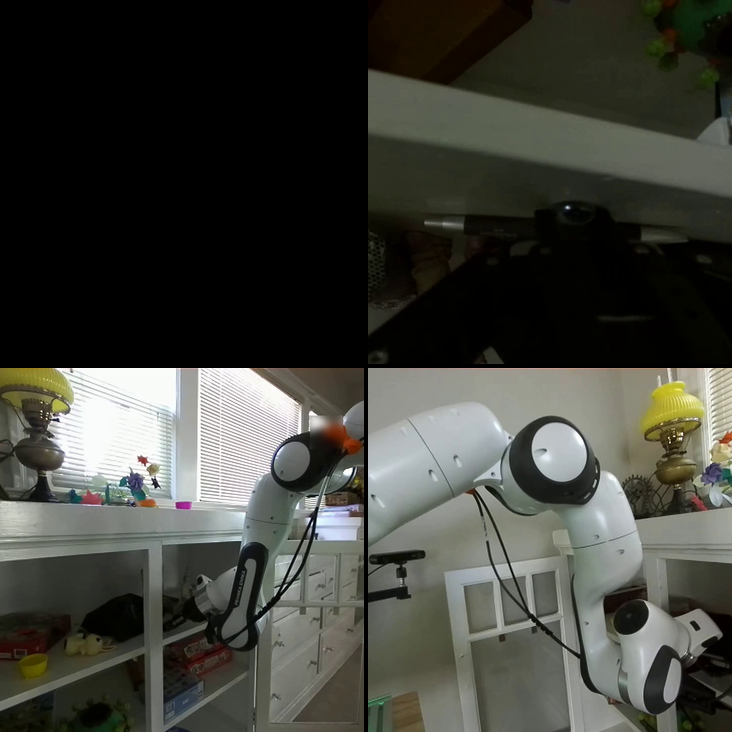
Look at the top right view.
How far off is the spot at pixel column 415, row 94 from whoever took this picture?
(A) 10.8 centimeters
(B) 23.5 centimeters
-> A
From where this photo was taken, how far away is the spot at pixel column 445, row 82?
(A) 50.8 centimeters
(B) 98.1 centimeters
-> A
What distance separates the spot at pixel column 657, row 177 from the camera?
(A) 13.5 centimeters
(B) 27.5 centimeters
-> A
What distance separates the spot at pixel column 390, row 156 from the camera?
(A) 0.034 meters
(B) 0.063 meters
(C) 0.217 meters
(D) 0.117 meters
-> D
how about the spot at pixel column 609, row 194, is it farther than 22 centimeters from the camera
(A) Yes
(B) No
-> B
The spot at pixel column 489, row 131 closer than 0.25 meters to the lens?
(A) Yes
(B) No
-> A
